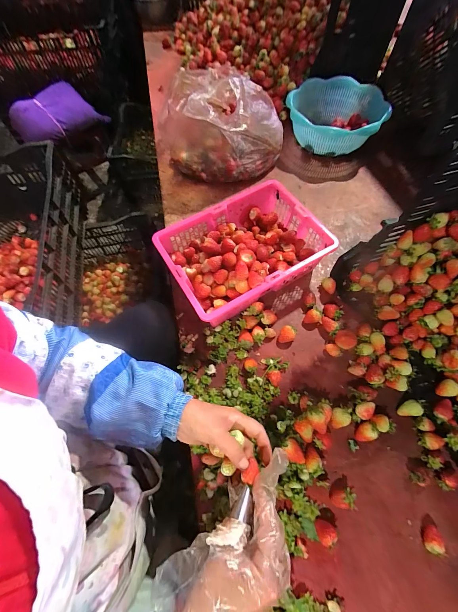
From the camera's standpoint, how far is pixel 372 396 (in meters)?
0.415

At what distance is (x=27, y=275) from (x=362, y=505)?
862mm

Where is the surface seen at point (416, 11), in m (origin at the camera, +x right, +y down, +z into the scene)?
(0.505, -0.790, 0.715)

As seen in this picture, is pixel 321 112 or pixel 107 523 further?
pixel 321 112

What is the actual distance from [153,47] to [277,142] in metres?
0.754

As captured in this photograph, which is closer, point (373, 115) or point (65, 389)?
point (65, 389)

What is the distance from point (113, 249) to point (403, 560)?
103.8 centimetres

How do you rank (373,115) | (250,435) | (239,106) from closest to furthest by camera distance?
(250,435) < (239,106) < (373,115)

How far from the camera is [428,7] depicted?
2.311 feet

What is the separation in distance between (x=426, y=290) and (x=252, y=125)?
496 millimetres

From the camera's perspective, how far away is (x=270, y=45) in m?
0.868

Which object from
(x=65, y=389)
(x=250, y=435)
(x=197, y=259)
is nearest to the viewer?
(x=65, y=389)

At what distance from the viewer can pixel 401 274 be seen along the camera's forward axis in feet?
1.526

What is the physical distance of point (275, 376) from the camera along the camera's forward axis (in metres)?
0.440

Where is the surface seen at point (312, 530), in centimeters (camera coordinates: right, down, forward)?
(11.2, 30.1, 35.7)

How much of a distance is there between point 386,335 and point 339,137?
507mm

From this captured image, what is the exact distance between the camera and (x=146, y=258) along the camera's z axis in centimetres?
100.7

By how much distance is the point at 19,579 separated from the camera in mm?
171

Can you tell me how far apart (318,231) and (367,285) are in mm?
137

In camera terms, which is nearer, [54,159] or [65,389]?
[65,389]

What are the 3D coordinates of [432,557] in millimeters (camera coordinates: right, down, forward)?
(263, 324, 343)

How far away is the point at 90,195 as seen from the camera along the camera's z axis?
4.026 ft

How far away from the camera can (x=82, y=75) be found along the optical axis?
40.23 inches
